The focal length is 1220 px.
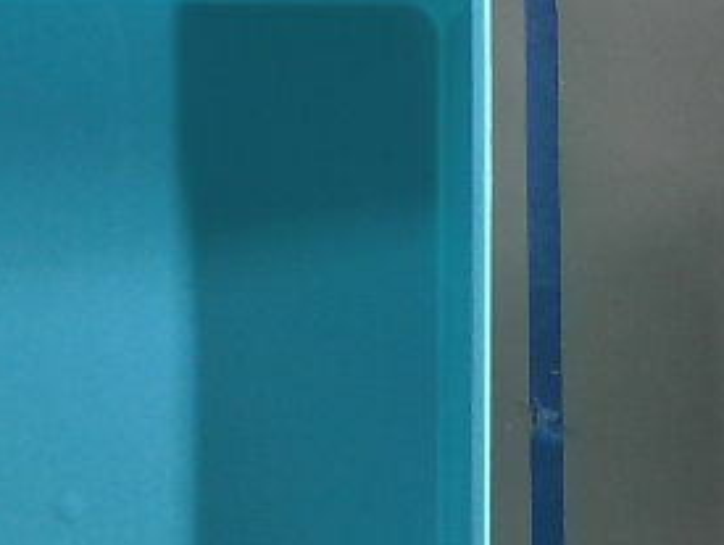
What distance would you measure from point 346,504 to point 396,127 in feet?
0.38

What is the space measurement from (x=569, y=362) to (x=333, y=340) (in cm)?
7.2

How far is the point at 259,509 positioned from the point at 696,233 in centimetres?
15.6

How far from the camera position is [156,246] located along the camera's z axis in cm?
37.3

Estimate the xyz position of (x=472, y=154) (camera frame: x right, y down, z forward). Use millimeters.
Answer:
(24, -26, 270)

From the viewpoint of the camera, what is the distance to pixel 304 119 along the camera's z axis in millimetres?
368

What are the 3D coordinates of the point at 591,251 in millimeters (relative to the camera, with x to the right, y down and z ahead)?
(69, -6, 368)

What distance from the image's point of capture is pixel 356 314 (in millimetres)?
372

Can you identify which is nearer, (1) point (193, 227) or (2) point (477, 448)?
(2) point (477, 448)

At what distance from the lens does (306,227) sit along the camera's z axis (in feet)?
1.22

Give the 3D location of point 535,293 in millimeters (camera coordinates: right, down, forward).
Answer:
(53, 6, 370)

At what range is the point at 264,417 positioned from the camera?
0.38 m

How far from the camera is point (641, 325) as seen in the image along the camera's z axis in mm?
369

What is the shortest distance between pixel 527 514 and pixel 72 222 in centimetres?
16.2

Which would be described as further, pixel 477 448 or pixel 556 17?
pixel 556 17

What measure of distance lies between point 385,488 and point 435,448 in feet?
0.06

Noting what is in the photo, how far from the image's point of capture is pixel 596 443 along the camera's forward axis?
0.37 m

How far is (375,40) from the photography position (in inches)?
14.35

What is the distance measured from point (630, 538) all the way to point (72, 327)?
7.07 inches

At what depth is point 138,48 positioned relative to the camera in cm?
36.9
